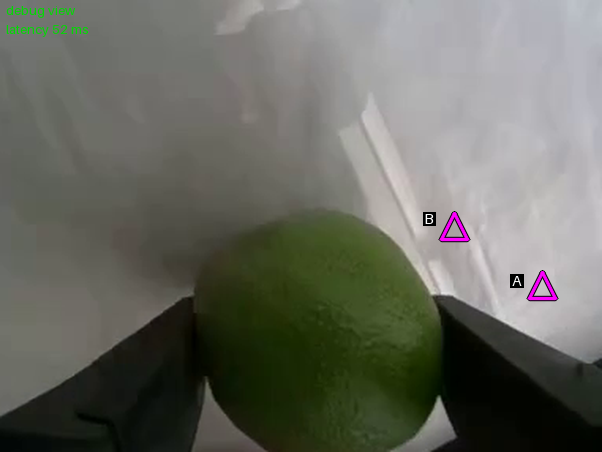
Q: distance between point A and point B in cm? 4.4 cm
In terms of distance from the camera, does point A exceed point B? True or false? true
